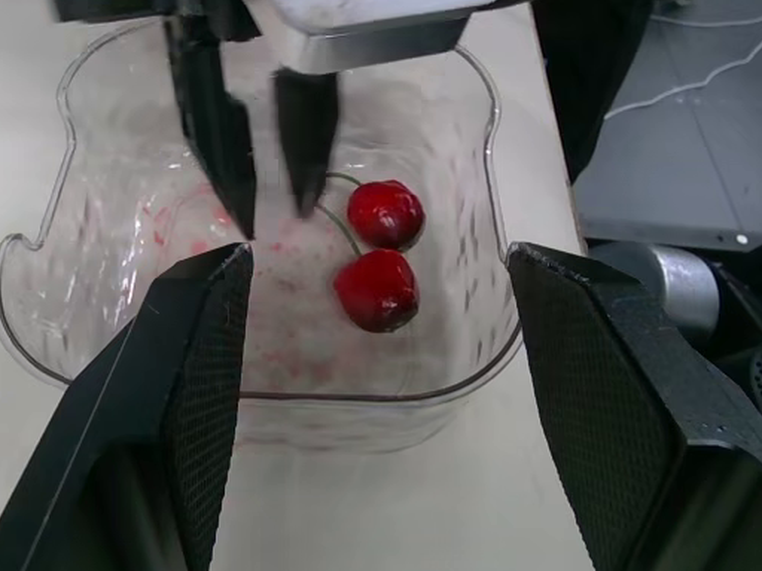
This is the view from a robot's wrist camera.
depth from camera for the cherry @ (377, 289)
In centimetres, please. 22.3 cm
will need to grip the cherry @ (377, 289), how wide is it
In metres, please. 0.030 m
